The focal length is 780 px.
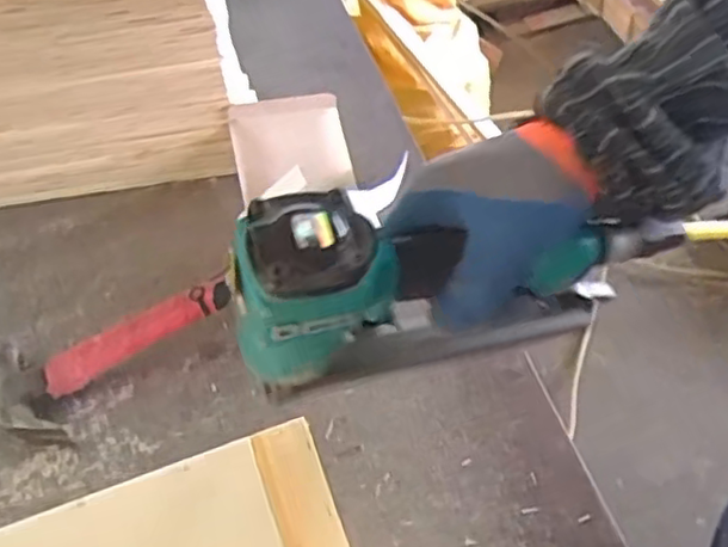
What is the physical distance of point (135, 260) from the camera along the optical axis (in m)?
0.800

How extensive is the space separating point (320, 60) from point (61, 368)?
57.1 cm

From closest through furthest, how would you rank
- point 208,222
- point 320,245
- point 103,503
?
point 320,245 → point 103,503 → point 208,222

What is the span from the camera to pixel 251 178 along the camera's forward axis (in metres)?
0.801

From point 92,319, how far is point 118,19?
28.8 centimetres

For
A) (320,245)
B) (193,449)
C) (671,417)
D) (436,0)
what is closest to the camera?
(320,245)

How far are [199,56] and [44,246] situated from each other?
25.1cm

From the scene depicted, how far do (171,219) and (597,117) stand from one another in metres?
0.571

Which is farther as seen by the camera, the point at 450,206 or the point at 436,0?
the point at 436,0

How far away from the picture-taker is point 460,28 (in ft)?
5.942

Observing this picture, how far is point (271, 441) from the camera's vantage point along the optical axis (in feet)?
1.554

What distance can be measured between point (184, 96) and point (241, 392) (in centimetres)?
34.0

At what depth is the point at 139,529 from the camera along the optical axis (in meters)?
0.467

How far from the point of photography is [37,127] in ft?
2.740

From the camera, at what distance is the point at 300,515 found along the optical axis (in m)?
0.434

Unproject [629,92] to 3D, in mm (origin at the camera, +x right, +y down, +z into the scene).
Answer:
(131, -89, 372)

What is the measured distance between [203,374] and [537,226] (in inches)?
15.30

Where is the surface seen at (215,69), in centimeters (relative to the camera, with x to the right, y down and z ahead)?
(-15.3, -21.2, 81.0)

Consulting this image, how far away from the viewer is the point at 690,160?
39.1 centimetres

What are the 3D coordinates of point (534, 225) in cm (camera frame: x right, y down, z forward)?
(8.5, -2.4, 38.4)

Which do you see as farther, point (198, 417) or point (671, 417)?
point (671, 417)

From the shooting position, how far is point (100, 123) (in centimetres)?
84.2

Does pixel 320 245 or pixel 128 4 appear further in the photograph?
pixel 128 4
